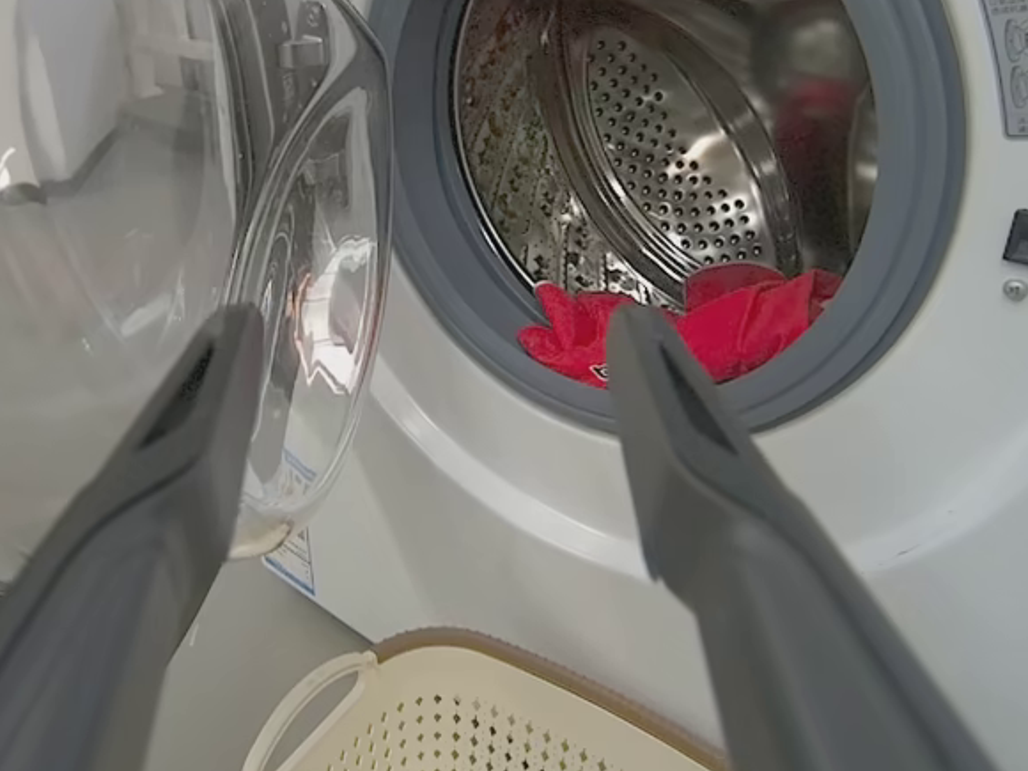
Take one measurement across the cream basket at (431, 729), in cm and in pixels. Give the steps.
True size ≈ 24.2 cm
Edges: (264, 729), (679, 729)
Size in the image = 679 - 264 = 415 px
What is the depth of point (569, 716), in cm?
54.2
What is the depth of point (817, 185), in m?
0.725
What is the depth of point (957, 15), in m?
0.331
